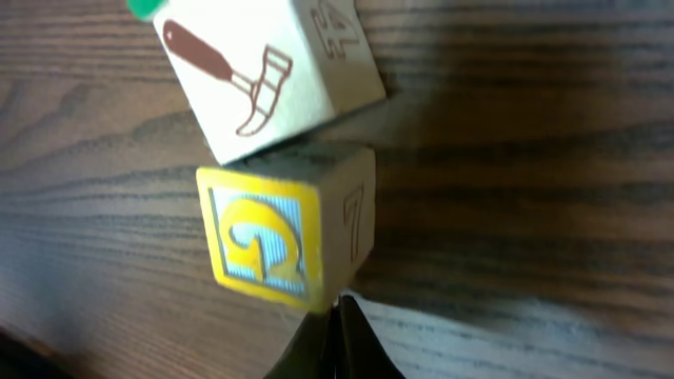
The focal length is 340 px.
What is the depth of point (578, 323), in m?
0.078
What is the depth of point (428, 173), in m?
0.082
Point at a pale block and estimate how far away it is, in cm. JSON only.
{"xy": [289, 199], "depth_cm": 6.5}
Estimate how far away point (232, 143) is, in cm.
6.4
